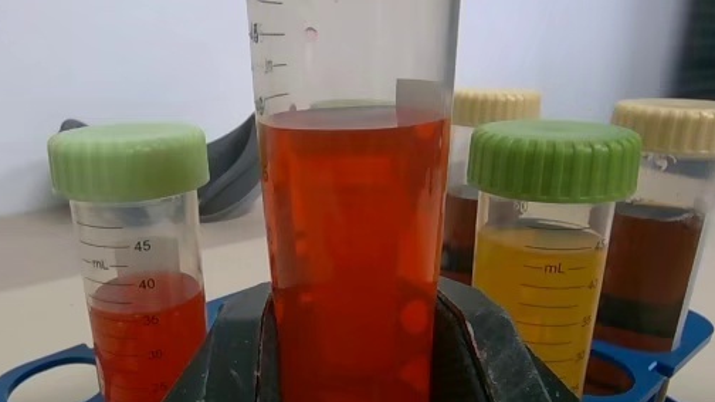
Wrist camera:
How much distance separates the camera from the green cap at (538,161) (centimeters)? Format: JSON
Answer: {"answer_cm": 11.5}
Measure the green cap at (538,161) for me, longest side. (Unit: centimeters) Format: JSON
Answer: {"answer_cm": 3.4}
